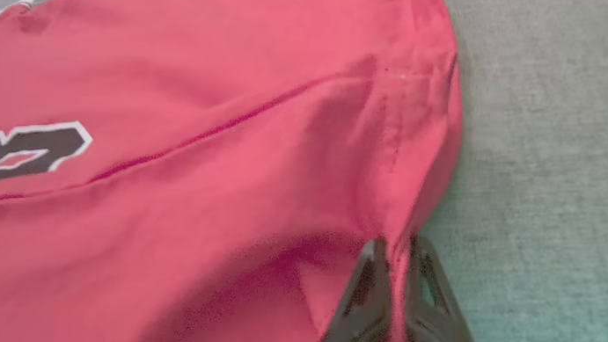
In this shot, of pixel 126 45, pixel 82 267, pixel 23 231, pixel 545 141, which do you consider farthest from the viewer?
pixel 126 45

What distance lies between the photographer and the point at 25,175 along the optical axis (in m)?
0.18

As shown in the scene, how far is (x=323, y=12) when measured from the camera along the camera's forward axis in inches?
7.52

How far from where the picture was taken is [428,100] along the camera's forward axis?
125 mm

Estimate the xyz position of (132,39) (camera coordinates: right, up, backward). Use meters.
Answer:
(-0.079, 0.061, -0.231)

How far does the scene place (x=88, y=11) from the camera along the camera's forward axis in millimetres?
272

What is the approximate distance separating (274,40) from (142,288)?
0.367 feet

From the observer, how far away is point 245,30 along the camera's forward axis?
203mm

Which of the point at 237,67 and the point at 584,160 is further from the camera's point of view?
the point at 237,67

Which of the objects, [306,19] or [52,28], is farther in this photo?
[52,28]

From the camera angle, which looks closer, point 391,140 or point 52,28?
point 391,140

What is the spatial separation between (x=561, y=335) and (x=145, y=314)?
3.92 inches

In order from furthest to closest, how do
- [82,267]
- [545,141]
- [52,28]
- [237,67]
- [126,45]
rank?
[52,28] > [126,45] > [237,67] > [82,267] > [545,141]

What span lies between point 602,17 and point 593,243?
0.331 feet

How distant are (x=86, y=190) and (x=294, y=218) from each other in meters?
0.08

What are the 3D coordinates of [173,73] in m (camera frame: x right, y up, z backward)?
(-0.051, 0.039, -0.194)

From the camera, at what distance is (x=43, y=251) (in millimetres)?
149

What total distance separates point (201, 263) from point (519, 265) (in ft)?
0.26

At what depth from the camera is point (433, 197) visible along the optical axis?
11.0 centimetres

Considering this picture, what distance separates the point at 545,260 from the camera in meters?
0.09

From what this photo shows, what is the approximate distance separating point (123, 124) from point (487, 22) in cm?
14.3

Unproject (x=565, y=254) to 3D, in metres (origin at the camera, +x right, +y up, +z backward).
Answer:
(0.061, -0.019, -0.091)

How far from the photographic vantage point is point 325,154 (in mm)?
121
